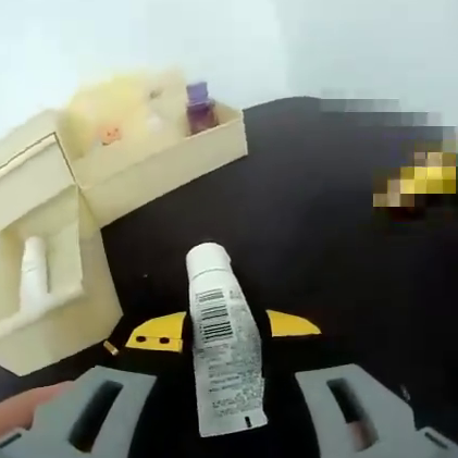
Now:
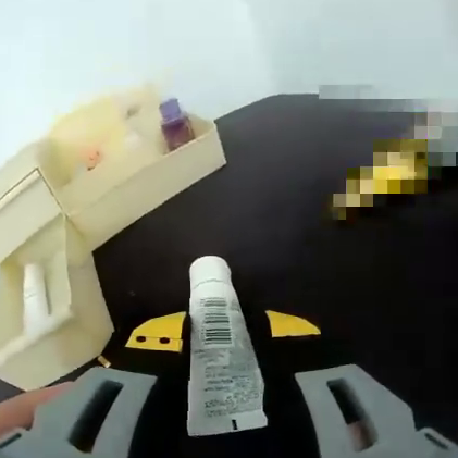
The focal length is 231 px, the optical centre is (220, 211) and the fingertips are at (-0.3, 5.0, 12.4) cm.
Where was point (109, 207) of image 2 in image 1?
[124, 184]
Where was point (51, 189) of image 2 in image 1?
[66, 157]
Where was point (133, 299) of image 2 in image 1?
[145, 281]
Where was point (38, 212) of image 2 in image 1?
[47, 182]
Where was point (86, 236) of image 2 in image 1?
[95, 213]
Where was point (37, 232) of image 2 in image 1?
[44, 203]
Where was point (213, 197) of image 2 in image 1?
[231, 187]
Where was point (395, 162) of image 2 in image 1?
[435, 163]
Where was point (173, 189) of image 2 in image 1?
[192, 174]
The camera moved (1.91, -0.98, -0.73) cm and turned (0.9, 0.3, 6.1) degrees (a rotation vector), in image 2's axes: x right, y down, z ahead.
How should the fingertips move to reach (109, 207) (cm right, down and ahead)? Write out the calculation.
In image 1: (124, 184)
Lens distortion: too large to triangulate
Estimated depth ≈ 24.6 cm
Right of the camera ≈ -12.9 cm
Down from the camera ≈ -0.5 cm
From the fingertips = (right, down, depth) − fingertips = (-12.9, -0.5, 24.6) − (-0.3, 5.0, 12.4) = (-12.6, -5.5, 12.2) cm
Between the fingers? no
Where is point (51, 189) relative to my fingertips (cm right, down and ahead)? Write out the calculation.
In image 1: (66, 157)
Lens distortion: too large to triangulate
Estimated depth ≈ 19.8 cm
Right of the camera ≈ -18.1 cm
Down from the camera ≈ -2.4 cm
From the fingertips = (right, down, depth) − fingertips = (-18.1, -2.4, 19.8) − (-0.3, 5.0, 12.4) = (-17.8, -7.4, 7.4) cm
Between the fingers? no
